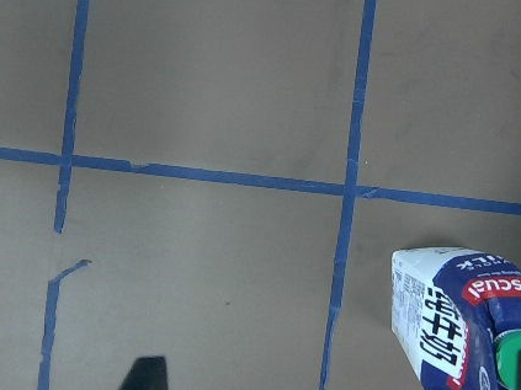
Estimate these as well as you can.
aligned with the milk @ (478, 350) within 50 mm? No.
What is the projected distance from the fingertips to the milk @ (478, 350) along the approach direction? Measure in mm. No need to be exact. 154 mm.
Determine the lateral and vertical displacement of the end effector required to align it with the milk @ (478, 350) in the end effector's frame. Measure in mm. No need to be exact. Right by 90 mm / down by 67 mm.
